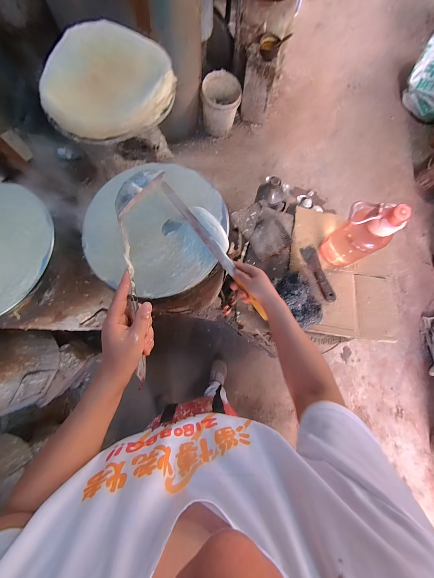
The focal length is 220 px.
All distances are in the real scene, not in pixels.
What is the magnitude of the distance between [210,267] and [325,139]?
1859 millimetres

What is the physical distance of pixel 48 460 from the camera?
0.27 m

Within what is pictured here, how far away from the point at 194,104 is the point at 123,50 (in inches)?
41.71

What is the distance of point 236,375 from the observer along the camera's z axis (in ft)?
4.21

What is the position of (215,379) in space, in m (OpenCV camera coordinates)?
(-0.008, 0.512, 1.232)

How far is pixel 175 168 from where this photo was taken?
23.98 inches

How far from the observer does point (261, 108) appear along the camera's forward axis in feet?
5.45

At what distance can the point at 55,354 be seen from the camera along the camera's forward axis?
95.4cm

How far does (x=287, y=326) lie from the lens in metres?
0.42

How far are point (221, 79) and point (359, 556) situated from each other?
2152 millimetres

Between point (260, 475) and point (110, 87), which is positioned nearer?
point (260, 475)

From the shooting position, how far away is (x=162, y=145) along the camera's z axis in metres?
0.89

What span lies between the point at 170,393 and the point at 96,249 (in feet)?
3.33

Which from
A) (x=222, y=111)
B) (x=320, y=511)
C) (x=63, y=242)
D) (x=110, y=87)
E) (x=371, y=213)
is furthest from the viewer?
(x=222, y=111)

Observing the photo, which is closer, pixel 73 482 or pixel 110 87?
pixel 73 482

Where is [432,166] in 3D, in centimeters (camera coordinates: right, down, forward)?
(157.8, -89.8, 158.9)

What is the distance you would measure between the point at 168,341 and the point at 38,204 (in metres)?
0.98

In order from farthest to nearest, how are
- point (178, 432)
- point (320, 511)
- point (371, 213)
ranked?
point (371, 213) > point (178, 432) > point (320, 511)

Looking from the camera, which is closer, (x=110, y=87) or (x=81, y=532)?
(x=81, y=532)

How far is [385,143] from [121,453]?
2.58 meters

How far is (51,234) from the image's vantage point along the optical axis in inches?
21.19

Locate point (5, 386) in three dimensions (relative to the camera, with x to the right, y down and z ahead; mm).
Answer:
(-693, 320, 712)

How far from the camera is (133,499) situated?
0.704 feet
